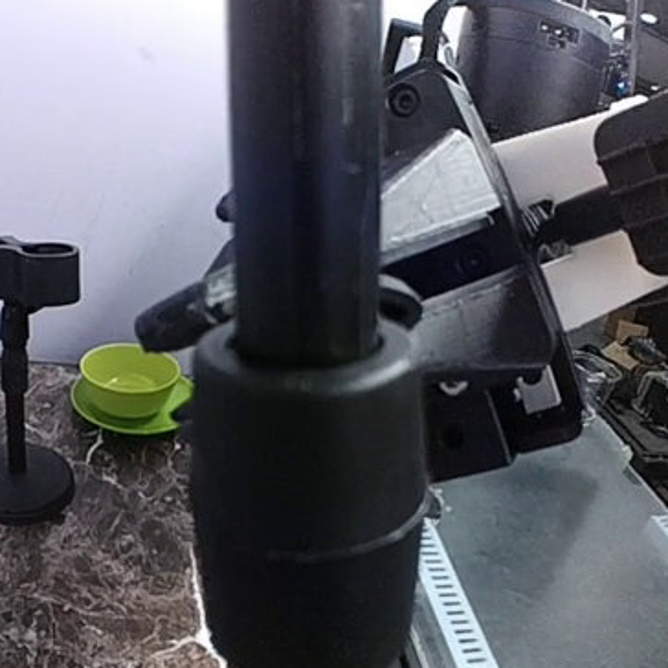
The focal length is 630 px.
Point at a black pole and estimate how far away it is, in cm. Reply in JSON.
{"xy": [303, 13], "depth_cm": 4.2}
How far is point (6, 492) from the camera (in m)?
0.527
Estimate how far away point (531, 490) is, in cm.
72.3
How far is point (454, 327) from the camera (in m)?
0.116
